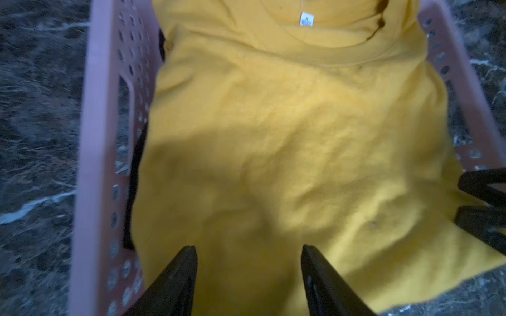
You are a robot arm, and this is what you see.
State the lateral offset of the yellow shirt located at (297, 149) with respect to the gripper tips. Measure in cm. Reply in plain English.
Answer:
Should be 3.3 centimeters to the right.
how far till the fingertips are even with the yellow shirt
Measure in cm. Reply in plain English.
Answer:
That'd be 4.9 centimeters.
